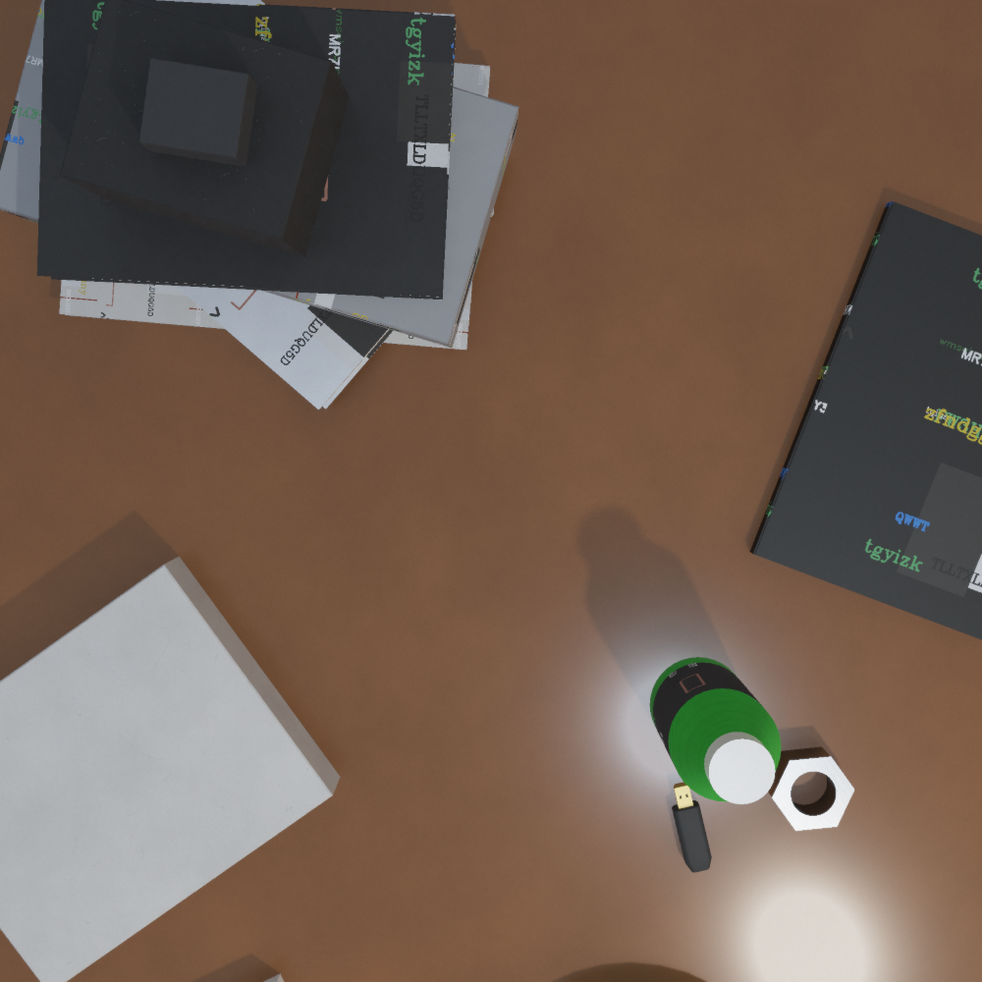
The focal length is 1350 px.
the nut located at (824, 805)–the plug located at (690, 830) distance (inches) = 2.9
pixel (207, 11)/the nut located at (824, 805) closer to camera = pixel (207, 11)
the bottle located at (715, 731) depth value (inches) = 24.8
camera-to-plug located at (690, 830) distance (inches) = 29.0
estimated 3D distance, pixel (207, 11) to the bottle located at (715, 731) (inches) = 15.7
pixel (231, 827) camera depth (inches) = 28.0
